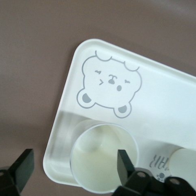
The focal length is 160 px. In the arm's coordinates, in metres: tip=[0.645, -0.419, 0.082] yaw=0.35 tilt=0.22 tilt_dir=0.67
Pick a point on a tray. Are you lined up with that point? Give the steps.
Tray: pixel (173, 106)
Spot straight below the gripper: (68, 141)
Gap right in the picture ≈ 0.186 m
Gap up in the picture ≈ 0.045 m
Picture right, in the arm's axes = (cos(yaw), sin(yaw)) = (cos(0.35), sin(0.35)) = (0.939, 0.343)
Picture up, in the arm's axes = (-sin(yaw), cos(yaw)) = (-0.343, 0.939)
Move = gap right · picture right + gap up · picture up = 0.186 · (0.939, 0.343) + 0.045 · (-0.343, 0.939) = (0.159, 0.106) m
Target = tip + move = (0.645, -0.419) + (0.159, 0.106) = (0.804, -0.313) m
Length of the move = √(0.159² + 0.106²) = 0.191 m
Lined up (within 0.02 m)? 0.191 ≥ 0.02, so no
